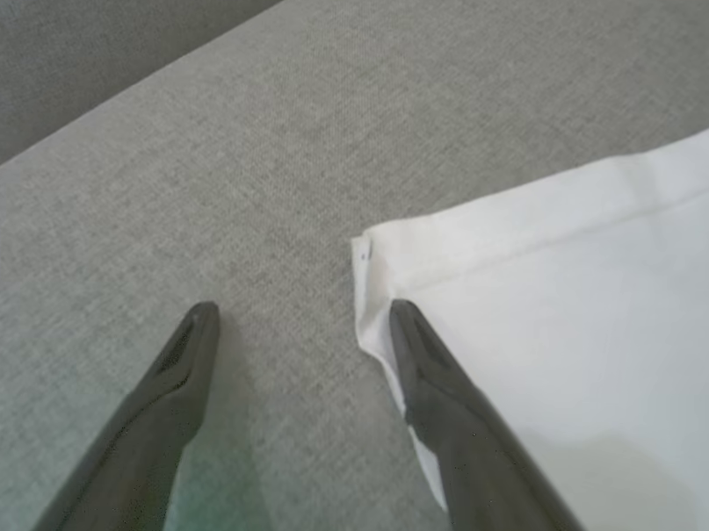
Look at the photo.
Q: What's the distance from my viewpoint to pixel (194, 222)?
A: Pixel (194, 222) sits about 0.113 m away.
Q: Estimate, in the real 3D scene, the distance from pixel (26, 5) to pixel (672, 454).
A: Around 0.301 m.
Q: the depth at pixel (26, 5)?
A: Close to 0.190 m.
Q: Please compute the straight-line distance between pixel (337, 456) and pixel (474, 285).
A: About 0.056 m, straight-line.
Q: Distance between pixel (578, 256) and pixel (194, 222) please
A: Approximately 0.104 m.
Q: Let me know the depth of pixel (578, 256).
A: Approximately 0.123 m.
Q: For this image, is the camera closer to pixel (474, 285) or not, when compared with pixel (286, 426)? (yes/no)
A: No
